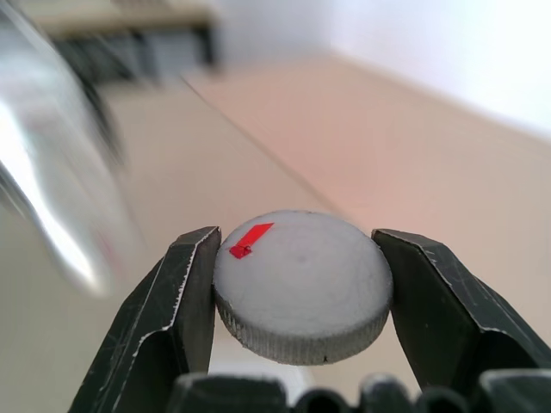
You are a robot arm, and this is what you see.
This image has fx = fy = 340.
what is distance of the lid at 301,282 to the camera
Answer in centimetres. 8.2 cm
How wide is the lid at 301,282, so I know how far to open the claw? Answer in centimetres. 4.3 cm
